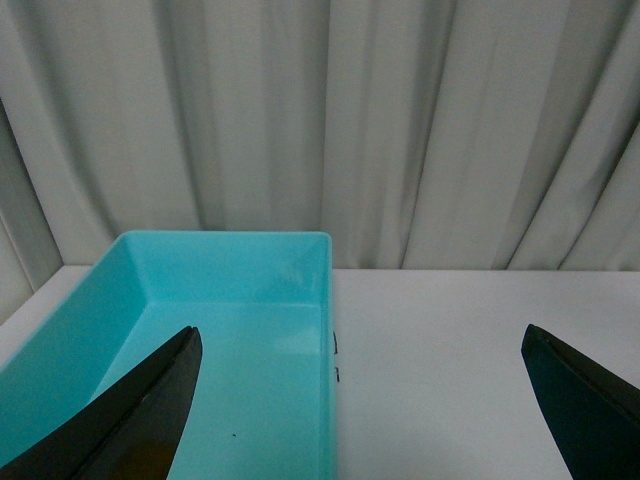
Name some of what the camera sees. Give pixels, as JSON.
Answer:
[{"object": "empty teal bin", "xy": [230, 265]}]

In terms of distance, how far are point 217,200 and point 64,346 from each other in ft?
0.794

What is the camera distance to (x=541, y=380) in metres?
0.093

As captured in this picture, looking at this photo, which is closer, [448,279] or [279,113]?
[279,113]

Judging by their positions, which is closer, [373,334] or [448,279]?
[373,334]

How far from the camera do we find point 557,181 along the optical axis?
0.492 m

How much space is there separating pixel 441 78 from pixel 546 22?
0.357 ft

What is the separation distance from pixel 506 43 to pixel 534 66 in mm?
42

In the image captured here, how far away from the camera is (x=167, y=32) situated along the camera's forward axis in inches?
15.86

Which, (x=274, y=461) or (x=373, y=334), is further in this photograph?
(x=373, y=334)

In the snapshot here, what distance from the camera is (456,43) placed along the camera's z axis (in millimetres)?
402

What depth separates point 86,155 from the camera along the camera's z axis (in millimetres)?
480

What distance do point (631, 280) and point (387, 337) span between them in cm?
38.3

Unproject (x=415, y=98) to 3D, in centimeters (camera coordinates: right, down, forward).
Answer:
(10.7, -16.4, 44.4)

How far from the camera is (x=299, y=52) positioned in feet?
1.361

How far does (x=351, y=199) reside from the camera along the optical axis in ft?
1.657

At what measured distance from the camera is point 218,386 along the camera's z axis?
0.396m

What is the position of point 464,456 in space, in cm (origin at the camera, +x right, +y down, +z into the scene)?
(12.5, 18.2, 34.1)
